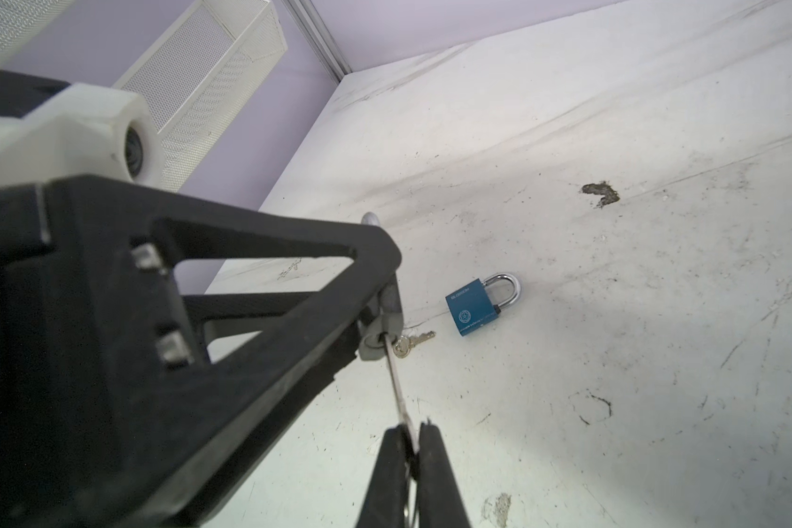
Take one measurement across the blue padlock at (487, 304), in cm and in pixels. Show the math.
Actual size ≈ 3.6 cm
Edge pixels: (475, 279), (495, 318)
Size in pixels = sqrt((495 - 475)^2 + (318 - 279)^2) = 44 px
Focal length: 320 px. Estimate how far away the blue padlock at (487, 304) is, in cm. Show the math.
Distance = focal length * actual size / size in pixels = 320 * 3.6 / 44 = 26.2 cm
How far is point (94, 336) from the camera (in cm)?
5.2
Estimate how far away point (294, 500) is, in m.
0.274
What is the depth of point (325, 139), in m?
0.572
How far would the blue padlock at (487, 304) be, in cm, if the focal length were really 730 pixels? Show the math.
Distance = focal length * actual size / size in pixels = 730 * 3.6 / 44 = 59.7 cm
